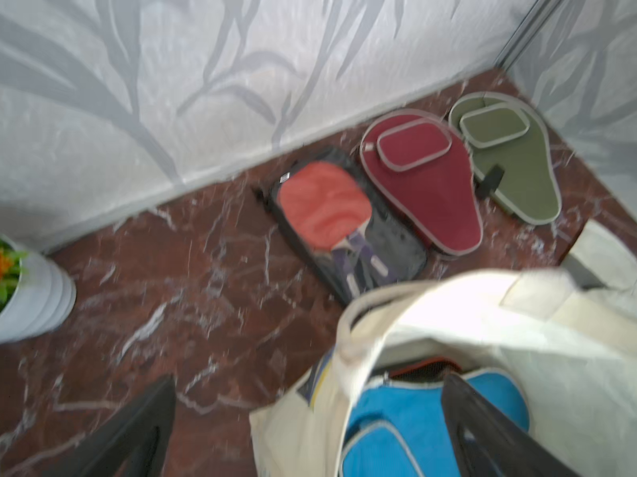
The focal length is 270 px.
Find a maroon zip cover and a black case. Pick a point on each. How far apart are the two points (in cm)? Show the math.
Maroon zip cover: pixel (428, 193), depth ~ 47.5 cm
Black case: pixel (395, 247), depth ~ 44.9 cm
Gap across the image ~ 11.2 cm
Depth gap = 47.5 - 44.9 = 2.6 cm
Distance = sqrt(gap across the image**2 + depth gap**2) = sqrt(11.2**2 + 2.6**2) = 11.5 cm
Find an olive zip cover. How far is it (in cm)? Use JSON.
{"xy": [514, 166], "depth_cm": 52.5}
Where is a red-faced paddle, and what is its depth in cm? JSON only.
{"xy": [322, 204], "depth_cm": 47.4}
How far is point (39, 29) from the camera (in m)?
0.257
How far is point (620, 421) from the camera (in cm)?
23.1
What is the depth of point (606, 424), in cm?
24.3
